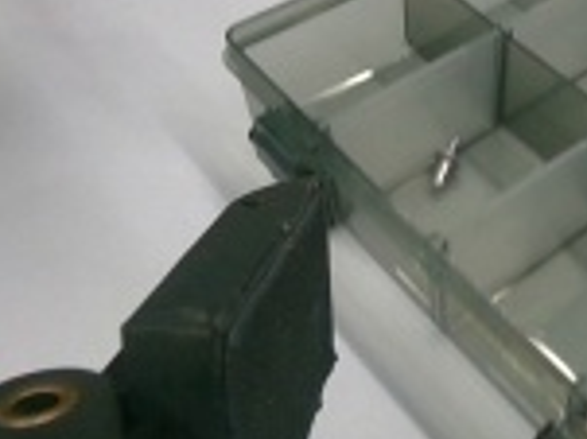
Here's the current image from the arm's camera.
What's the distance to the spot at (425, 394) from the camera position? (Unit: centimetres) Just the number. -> 21.7
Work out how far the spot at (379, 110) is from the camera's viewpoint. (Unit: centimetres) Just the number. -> 23.0
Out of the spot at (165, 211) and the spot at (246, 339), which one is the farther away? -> spot at (165, 211)
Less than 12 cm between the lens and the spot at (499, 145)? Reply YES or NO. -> NO
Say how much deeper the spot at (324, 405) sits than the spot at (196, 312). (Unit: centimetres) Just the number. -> 14.6
